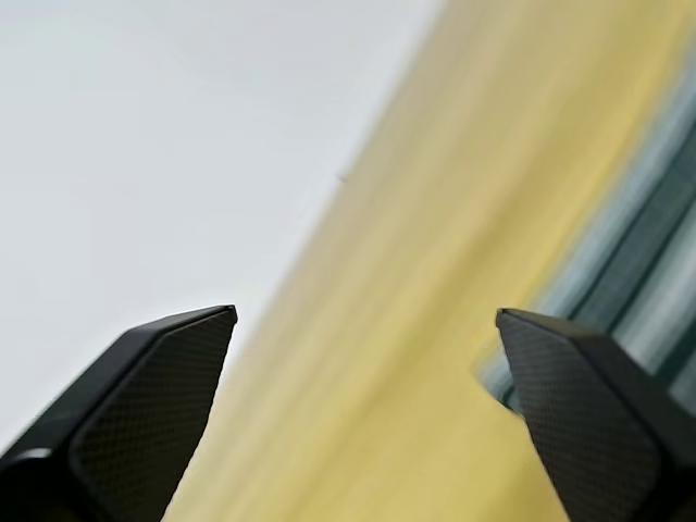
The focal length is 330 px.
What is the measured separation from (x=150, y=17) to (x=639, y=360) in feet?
2.46

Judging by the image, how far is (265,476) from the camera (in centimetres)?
32.8

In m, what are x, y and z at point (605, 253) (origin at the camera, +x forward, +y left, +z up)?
(0.142, -0.108, 0.012)

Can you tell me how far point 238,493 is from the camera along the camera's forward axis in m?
0.37

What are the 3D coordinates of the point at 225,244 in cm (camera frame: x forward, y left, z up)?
(70.7, 27.4, 8.0)

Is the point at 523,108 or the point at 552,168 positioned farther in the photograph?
the point at 523,108

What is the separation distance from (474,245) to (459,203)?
5.7cm

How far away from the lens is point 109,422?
0.05 metres

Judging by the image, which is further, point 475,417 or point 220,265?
point 220,265

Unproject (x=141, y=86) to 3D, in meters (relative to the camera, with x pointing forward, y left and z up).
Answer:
(0.563, 0.361, 0.334)

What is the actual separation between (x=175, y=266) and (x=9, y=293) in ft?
1.00

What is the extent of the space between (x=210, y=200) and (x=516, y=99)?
58.0 cm

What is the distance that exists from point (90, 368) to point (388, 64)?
0.75 meters

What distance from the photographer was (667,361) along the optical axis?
107mm

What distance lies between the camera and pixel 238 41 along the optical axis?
57.4 centimetres

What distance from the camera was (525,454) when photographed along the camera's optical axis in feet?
0.43

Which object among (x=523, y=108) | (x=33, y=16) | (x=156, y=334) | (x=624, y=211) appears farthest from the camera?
(x=33, y=16)

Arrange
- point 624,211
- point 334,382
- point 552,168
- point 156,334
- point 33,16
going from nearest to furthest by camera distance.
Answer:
1. point 156,334
2. point 624,211
3. point 552,168
4. point 334,382
5. point 33,16

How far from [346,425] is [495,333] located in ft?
0.46

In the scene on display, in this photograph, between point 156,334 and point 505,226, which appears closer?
point 156,334

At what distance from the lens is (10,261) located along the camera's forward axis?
612mm

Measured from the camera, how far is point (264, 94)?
61.7cm

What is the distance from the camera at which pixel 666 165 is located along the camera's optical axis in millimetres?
135
